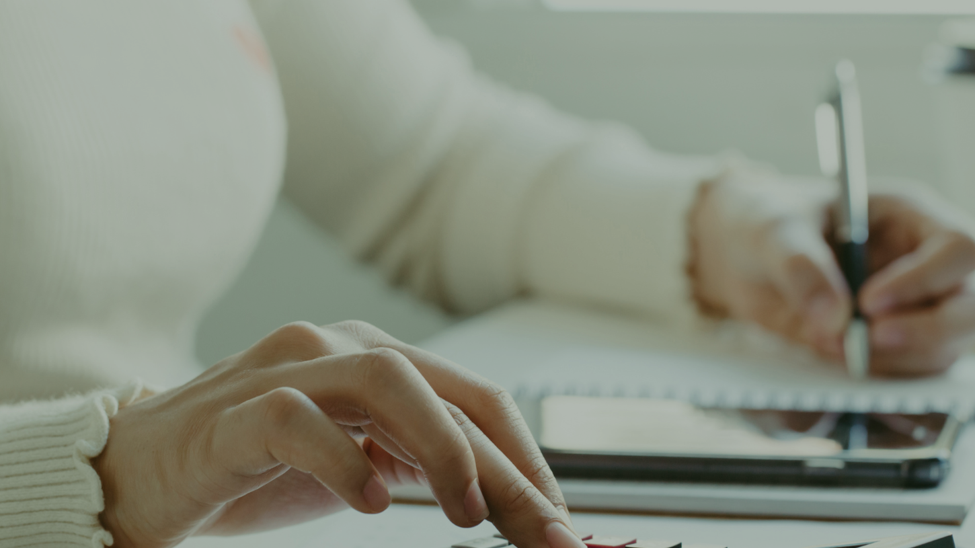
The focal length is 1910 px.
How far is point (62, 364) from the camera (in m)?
0.69
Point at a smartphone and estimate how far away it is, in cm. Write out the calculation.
Location: (737, 442)
Edge pixels: (536, 434), (950, 453)
Span in pixels = √((950 − 536)² + (453 − 434)²) = 414 px
Real span ≈ 13.5 cm
Distance = focal length × real span ÷ span in pixels = 1910 × 13.5 ÷ 414 = 62.3 cm
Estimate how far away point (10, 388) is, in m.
0.68
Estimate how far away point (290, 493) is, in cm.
55.4
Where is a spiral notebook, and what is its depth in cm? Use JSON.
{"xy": [745, 380], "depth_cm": 75.9}
